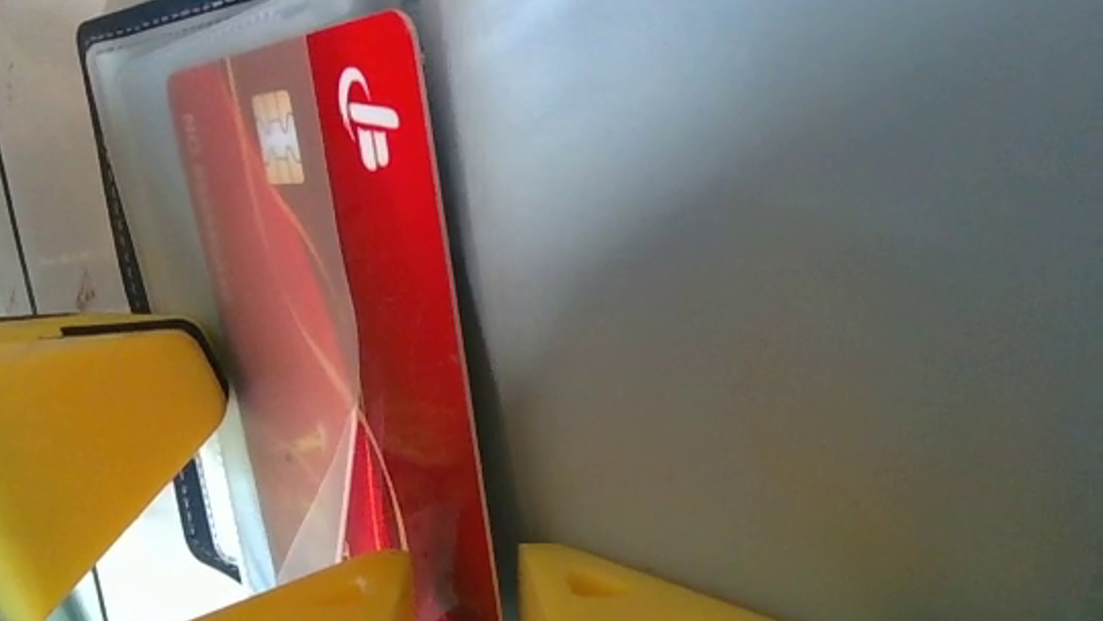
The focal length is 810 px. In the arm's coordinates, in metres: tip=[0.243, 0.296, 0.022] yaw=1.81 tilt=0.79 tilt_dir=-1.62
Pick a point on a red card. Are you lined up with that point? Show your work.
Red card: at (307, 137)
Spot straight below the gripper: (466, 588)
Error right in the image ≈ -0.018 m
Error up in the image ≈ 0.051 m
Image right, in the arm's axes = (cos(yaw), sin(yaw)) = (cos(1.81), sin(1.81)) = (-0.237, 0.972)
Image up, in the arm's axes = (-sin(yaw), cos(yaw)) = (-0.972, -0.237)
Move = error right × image right + error up × image up = -0.018 × (-0.237, 0.972) + 0.051 × (-0.972, -0.237) = (-0.045, -0.030) m
Goal = tip + move = (0.243, 0.296) + (-0.045, -0.030) = (0.198, 0.266) m
Length of the move = √((-0.045)² + (-0.030)²) = 0.054 m
Lined up (within 0.02 m)? 0.054 ≥ 0.02, so no
